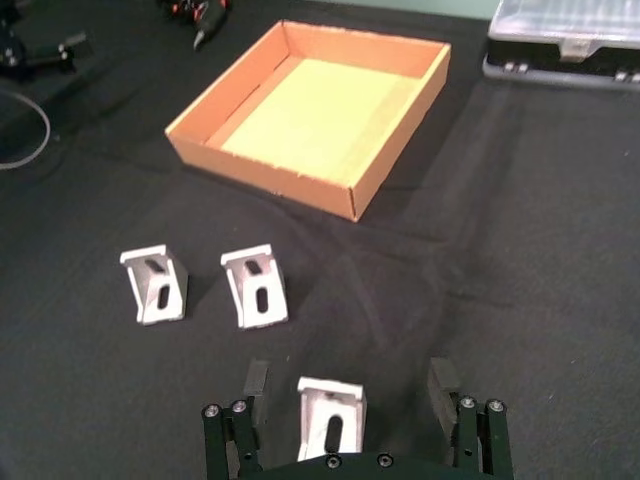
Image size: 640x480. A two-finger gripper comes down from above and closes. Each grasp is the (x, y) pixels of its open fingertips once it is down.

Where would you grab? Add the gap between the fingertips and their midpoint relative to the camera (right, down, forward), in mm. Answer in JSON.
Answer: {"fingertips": [[124, 303], [197, 264]], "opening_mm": 61, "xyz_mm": [-121, 33, 302]}

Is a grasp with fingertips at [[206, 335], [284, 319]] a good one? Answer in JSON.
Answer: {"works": false, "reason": "slips"}

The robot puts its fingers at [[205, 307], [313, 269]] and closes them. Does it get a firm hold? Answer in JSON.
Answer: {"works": true}

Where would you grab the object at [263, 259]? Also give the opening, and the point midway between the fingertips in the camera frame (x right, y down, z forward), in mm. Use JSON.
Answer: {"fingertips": [[222, 302], [298, 283]], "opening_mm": 57, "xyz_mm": [-42, 38, 284]}

